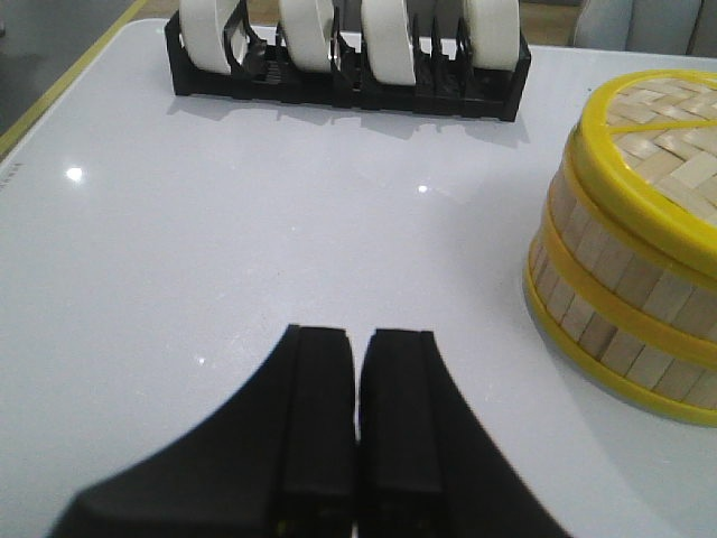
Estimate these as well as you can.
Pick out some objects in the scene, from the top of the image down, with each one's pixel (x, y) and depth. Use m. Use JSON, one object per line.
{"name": "black dish rack", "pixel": [444, 85], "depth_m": 0.668}
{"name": "white plate", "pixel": [156, 246], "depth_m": 0.468}
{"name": "yellow bamboo steamer basket", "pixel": [621, 269], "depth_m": 0.334}

